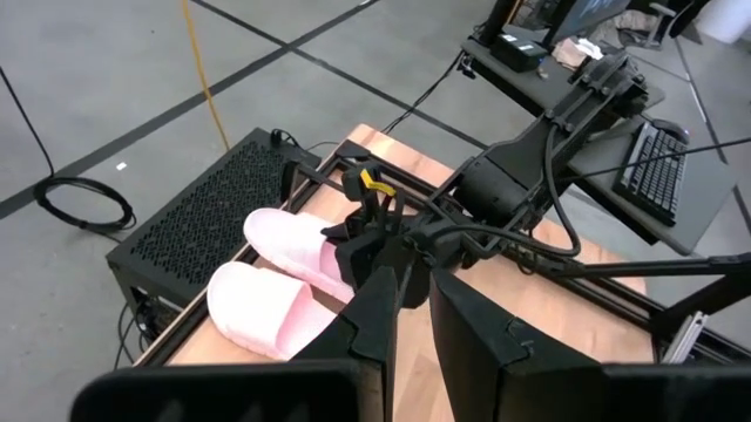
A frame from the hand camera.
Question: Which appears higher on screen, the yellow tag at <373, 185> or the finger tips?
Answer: The yellow tag at <373, 185>.

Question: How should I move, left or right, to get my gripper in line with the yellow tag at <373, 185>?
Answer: left

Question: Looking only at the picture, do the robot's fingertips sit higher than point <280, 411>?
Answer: Yes.

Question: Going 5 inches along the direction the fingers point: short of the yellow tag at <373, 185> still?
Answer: Yes.

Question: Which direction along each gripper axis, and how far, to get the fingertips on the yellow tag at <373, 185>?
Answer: 0.7 inches to the left, 2.3 inches down, 12.3 inches forward.

